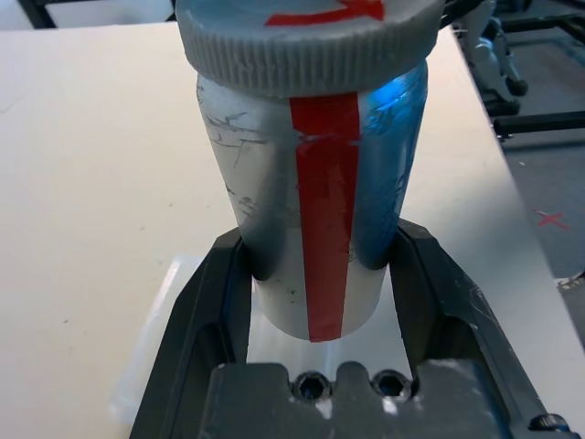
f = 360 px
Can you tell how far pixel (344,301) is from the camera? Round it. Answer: 13 cm.
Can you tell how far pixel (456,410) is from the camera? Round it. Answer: 7 cm.
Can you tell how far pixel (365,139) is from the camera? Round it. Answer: 8 cm.
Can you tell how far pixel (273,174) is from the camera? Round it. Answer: 9 cm.
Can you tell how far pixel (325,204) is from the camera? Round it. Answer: 9 cm.
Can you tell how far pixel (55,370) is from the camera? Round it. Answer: 20 cm.
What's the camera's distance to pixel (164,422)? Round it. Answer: 7 cm.
